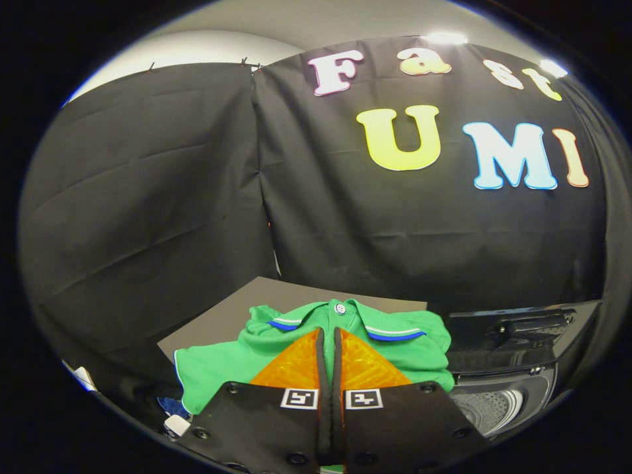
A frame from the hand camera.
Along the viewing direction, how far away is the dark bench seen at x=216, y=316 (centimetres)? 34.1
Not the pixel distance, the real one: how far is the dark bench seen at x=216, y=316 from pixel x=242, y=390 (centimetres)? 34.0
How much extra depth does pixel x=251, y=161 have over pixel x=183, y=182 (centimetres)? 19.3
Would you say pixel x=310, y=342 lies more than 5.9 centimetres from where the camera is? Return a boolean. true
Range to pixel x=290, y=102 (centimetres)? 80.1
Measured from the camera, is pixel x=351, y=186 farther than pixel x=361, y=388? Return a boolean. true
